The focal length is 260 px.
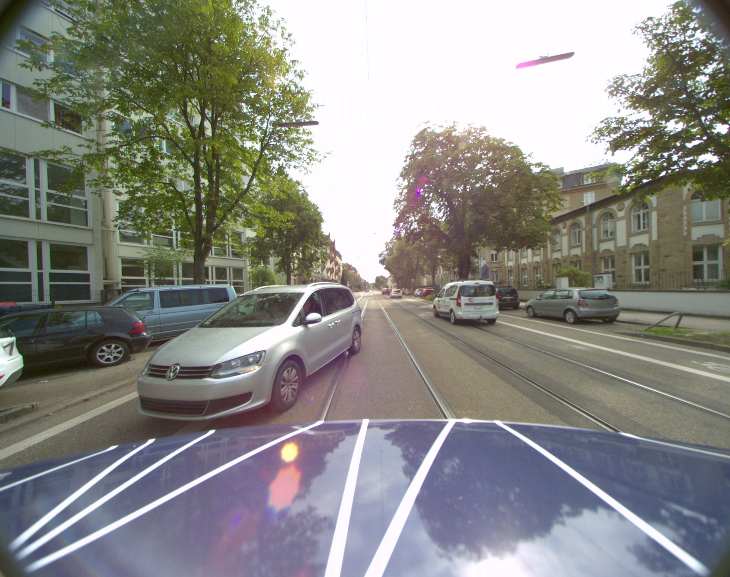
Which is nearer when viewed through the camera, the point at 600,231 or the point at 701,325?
the point at 701,325

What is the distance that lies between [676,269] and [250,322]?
79.7 feet

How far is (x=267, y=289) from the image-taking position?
29843mm

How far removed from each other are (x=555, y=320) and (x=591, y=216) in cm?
1587

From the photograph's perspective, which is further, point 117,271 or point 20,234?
point 117,271

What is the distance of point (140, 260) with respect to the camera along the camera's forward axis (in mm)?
17895

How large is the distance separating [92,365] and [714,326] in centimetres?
1809

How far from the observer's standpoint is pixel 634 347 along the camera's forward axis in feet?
22.3

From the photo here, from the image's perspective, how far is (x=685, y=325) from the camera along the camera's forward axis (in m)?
9.01

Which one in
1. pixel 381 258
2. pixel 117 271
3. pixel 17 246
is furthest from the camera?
pixel 381 258

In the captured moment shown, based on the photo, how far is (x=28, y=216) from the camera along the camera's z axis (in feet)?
37.0

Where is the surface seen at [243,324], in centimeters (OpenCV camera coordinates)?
(-234, 63, 486)

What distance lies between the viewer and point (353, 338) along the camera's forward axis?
6082mm

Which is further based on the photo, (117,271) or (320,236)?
(320,236)

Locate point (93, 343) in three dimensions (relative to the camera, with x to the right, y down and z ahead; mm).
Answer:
(-6139, 1160, 5757)

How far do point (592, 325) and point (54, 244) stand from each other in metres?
23.9

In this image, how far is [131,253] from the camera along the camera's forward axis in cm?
1737

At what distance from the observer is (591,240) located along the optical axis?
21708 mm

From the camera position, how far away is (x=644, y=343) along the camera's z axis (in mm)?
7319

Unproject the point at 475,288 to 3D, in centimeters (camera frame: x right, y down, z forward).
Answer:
(376, -11, 884)

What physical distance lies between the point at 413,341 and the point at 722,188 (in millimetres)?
8493

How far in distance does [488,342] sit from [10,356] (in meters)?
10.2

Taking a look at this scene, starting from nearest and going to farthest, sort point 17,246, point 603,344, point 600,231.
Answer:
point 603,344 → point 17,246 → point 600,231
